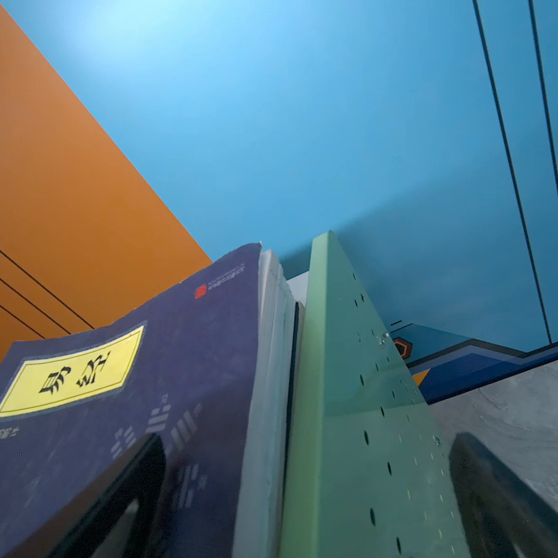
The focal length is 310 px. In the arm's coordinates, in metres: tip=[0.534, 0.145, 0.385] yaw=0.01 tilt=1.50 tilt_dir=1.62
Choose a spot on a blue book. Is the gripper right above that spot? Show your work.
Blue book: at (182, 373)
Where the gripper would land: (334, 481)
Gap right in the image ~ -0.044 m
Gap up in the image ~ 0.032 m
Image right, in the arm's axes = (cos(yaw), sin(yaw)) = (cos(0.01), sin(0.01)) = (1.000, 0.010)
Image up, in the arm's axes = (-sin(yaw), cos(yaw)) = (-0.010, 1.000)
Move = gap right * image right + gap up * image up = -0.044 * (1.000, 0.010) + 0.032 * (-0.010, 1.000) = (-0.044, 0.032) m
Goal = tip + move = (0.534, 0.145) + (-0.044, 0.032) = (0.490, 0.177) m
Distance to move = sqrt((-0.044)**2 + 0.032**2) = 0.054 m
Lined up (within 0.02 m)? 0.054 >= 0.02, so no
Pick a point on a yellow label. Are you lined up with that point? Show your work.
Yellow label: at (51, 382)
Where the gripper would land: (334, 481)
Gap right in the image ~ -0.148 m
Gap up in the image ~ 0.068 m
Image right, in the arm's axes = (cos(yaw), sin(yaw)) = (cos(0.01), sin(0.01)) = (1.000, 0.010)
Image up, in the arm's axes = (-sin(yaw), cos(yaw)) = (-0.010, 1.000)
Move = gap right * image right + gap up * image up = -0.148 * (1.000, 0.010) + 0.068 * (-0.010, 1.000) = (-0.149, 0.067) m
Goal = tip + move = (0.534, 0.145) + (-0.149, 0.067) = (0.385, 0.212) m
Distance to move = sqrt((-0.149)**2 + 0.067**2) = 0.163 m
Lined up (within 0.02 m)? 0.163 >= 0.02, so no
